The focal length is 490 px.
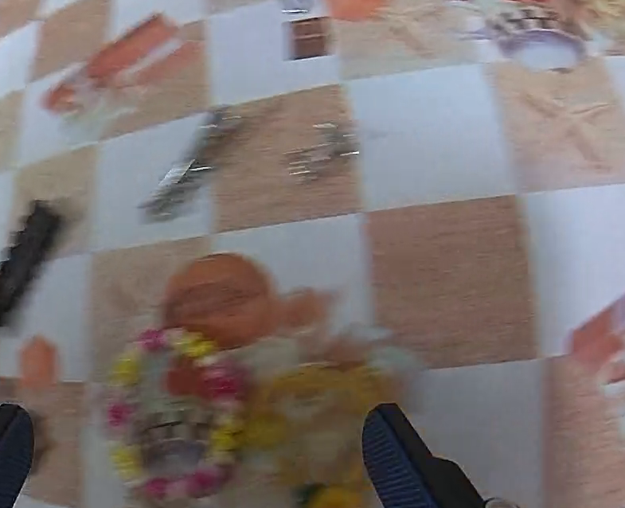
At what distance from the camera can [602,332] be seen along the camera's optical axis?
167 mm

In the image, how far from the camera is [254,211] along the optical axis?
0.211m

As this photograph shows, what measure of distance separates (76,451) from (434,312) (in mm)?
173

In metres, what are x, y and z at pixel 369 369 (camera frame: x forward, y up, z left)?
(0.184, -0.043, -0.023)

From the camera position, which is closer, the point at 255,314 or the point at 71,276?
the point at 255,314

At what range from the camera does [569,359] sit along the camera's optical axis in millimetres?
168

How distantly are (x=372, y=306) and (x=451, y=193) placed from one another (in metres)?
0.056

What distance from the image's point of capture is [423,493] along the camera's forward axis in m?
0.083

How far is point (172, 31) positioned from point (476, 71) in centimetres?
16.4

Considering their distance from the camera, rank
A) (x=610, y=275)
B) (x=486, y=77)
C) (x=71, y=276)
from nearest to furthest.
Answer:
(x=610, y=275) → (x=486, y=77) → (x=71, y=276)

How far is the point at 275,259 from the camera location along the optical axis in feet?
0.665

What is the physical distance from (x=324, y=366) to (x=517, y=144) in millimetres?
122

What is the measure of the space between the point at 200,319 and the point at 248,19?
0.158m

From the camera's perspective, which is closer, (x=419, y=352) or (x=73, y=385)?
(x=419, y=352)

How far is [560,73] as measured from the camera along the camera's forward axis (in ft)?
0.641

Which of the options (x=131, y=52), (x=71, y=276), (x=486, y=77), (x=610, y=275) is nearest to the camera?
(x=610, y=275)

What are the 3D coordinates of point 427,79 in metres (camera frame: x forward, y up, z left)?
(0.208, 0.078, -0.055)

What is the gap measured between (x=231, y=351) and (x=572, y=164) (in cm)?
16.6

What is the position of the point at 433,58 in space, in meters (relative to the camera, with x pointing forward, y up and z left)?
(0.210, 0.089, -0.059)

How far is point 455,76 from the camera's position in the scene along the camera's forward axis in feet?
0.676

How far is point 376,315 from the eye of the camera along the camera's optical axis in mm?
189

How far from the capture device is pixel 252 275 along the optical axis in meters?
0.204

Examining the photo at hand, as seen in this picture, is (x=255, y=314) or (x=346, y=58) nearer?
(x=255, y=314)
